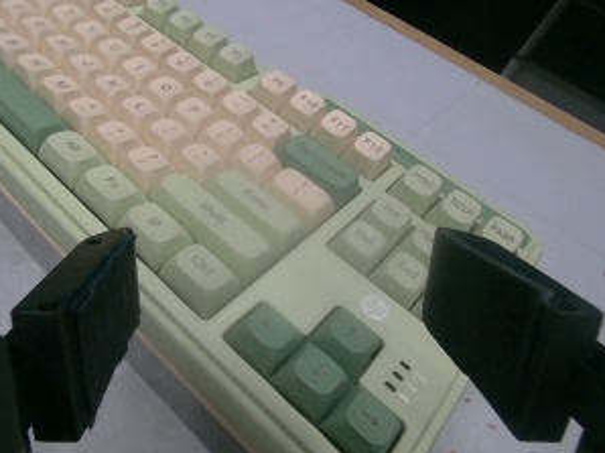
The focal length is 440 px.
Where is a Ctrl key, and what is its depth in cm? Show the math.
Pixel: (202, 279)
Opposite edges: (177, 255), (224, 303)
Apparent size = √((224 - 177)² + (303 - 255)²) = 67 px
Real size ≈ 2.2 cm
Distance from the camera = focal length × real size / apparent size = 440 × 2.2 / 67 = 14.4 cm
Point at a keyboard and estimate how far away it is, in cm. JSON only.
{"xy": [122, 116], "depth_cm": 18.6}
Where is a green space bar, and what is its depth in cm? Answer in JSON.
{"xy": [15, 106], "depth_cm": 17.3}
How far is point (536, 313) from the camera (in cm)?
6.9
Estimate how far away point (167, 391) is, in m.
0.144
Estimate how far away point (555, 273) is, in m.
0.234
